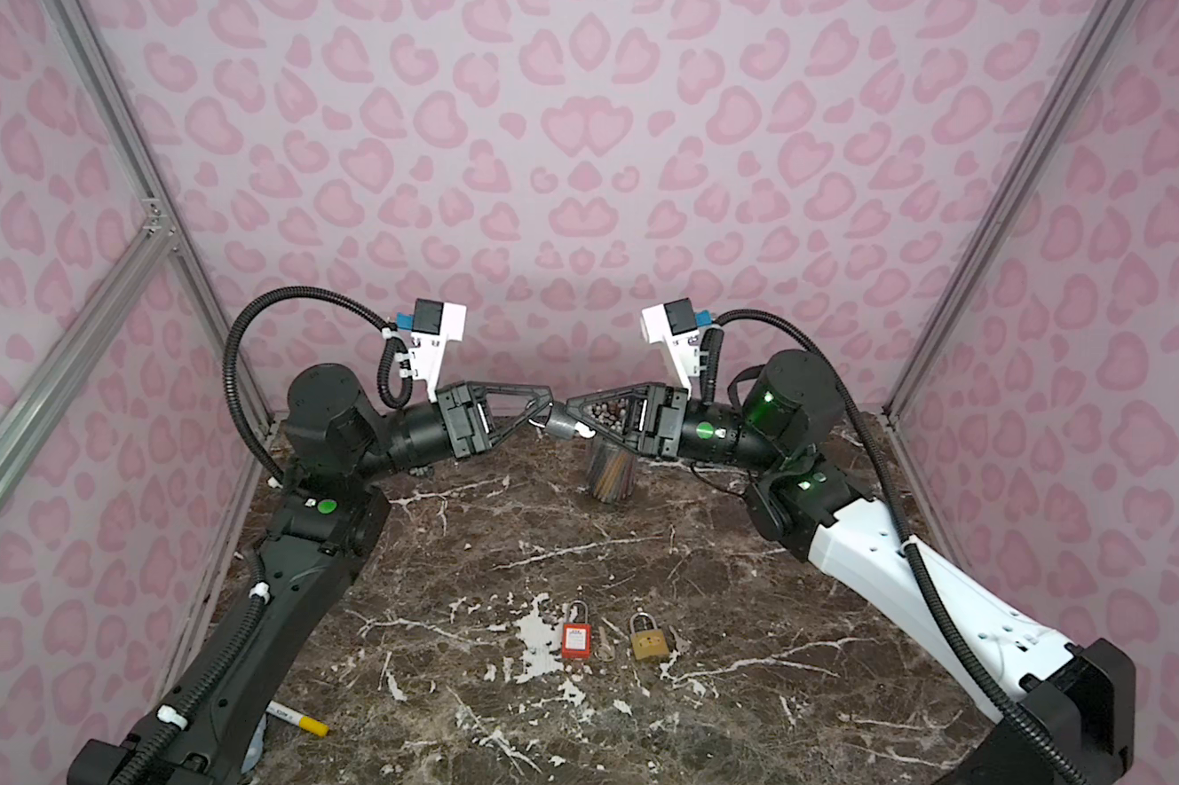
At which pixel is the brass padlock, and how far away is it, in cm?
(649, 642), 92.9 cm
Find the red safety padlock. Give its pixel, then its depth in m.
(578, 640), 0.925 m
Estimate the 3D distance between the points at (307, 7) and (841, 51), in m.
0.65
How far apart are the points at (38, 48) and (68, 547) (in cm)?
56.4
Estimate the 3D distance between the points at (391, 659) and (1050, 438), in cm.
96.1
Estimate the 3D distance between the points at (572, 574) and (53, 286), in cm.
75.5
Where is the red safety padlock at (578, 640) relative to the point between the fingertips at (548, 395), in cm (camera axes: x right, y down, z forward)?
4.3, 30.9, 30.3
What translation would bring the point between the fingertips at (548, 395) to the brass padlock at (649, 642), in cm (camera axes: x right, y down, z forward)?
14.3, 31.2, 30.7
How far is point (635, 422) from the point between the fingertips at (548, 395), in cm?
8.7
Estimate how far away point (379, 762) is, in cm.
84.3
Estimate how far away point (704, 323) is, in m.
0.61
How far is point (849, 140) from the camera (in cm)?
90.1
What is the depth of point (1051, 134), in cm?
85.4
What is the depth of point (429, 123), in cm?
88.3
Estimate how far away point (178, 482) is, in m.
1.02
